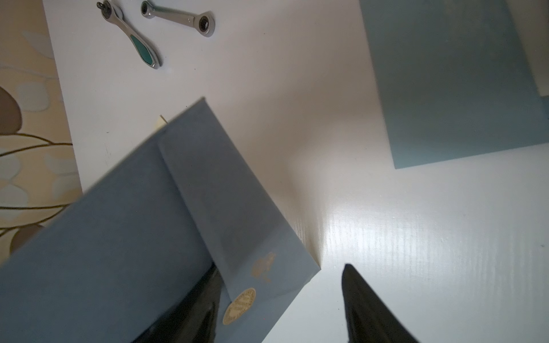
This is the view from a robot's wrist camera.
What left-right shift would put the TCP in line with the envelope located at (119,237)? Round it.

left: 6 cm

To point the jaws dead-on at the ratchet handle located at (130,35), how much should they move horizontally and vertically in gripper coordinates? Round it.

left: 23 cm, up: 13 cm

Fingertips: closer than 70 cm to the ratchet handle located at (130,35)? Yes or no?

yes

